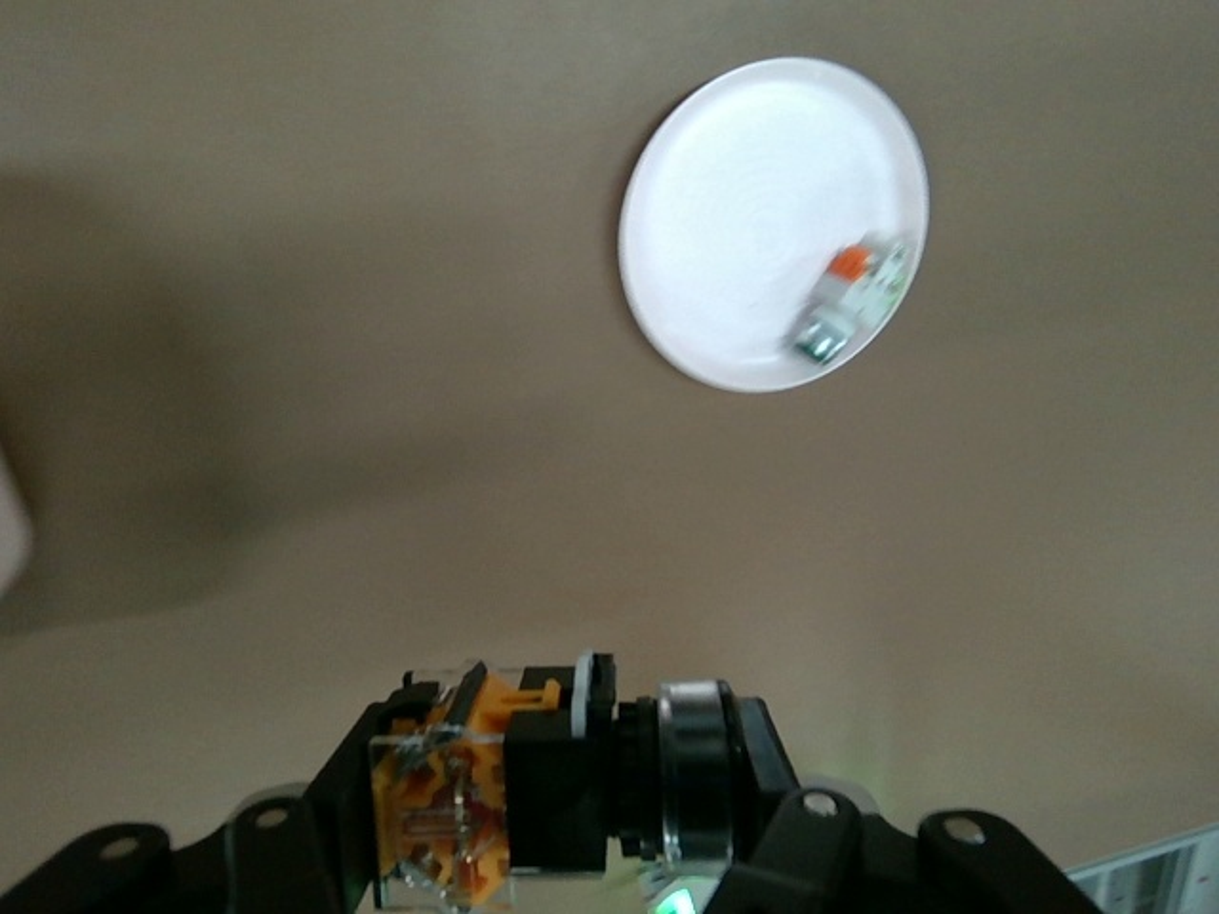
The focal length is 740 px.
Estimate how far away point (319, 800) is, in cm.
11.7
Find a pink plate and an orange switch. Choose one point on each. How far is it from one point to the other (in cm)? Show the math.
Pink plate: pixel (743, 210), depth ~ 42.6 cm
Orange switch: pixel (515, 791), depth ~ 12.1 cm
Gap across the image ~ 21.9 cm
Depth gap = 42.6 - 12.1 = 30.5 cm
Straight-line distance = sqrt(gap across the image**2 + depth gap**2) = sqrt(21.9**2 + 30.5**2) = 37.5 cm
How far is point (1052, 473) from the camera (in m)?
0.547
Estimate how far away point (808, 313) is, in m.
0.457
